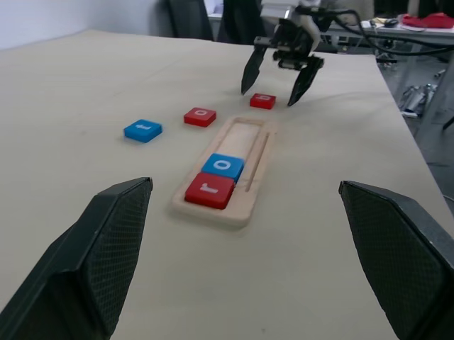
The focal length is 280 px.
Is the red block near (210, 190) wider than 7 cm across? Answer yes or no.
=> No
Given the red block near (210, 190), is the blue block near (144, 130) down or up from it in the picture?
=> Up
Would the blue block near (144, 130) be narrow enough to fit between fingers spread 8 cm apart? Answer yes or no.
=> Yes
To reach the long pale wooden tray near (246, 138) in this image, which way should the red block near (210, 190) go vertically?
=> Up
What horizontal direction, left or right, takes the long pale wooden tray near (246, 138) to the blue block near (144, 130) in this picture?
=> Left
